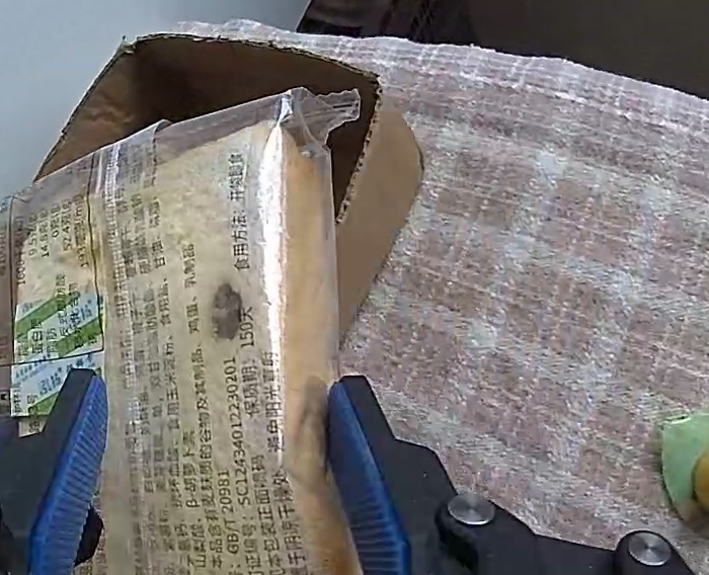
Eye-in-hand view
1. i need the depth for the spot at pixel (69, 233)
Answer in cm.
14 cm
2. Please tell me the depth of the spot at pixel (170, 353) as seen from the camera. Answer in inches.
5 in
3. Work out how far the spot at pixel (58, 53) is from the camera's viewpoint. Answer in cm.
34 cm
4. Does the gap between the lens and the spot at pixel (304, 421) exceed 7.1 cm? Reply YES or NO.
YES
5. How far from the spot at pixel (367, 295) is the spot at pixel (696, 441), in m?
0.15 m
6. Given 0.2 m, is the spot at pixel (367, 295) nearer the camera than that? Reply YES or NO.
NO
